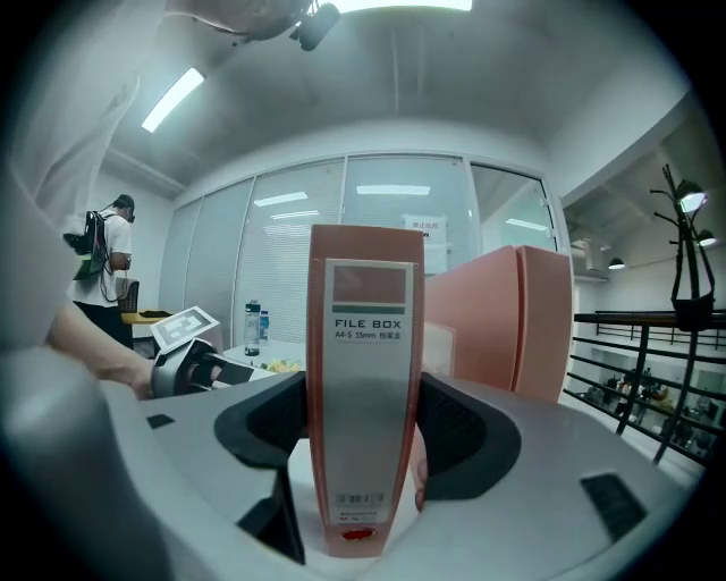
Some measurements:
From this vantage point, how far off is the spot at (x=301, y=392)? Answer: The distance from the camera to the spot at (x=301, y=392) is 0.3 feet.
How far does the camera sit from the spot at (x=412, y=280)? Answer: The camera's distance to the spot at (x=412, y=280) comes out to 0.3 feet.
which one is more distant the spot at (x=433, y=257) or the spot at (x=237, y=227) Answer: Seen from the camera, of the spot at (x=433, y=257) and the spot at (x=237, y=227) the further one is the spot at (x=237, y=227).
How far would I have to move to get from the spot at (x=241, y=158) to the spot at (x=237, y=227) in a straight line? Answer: The spot at (x=237, y=227) lies at a distance from the spot at (x=241, y=158) of about 3.8 feet.
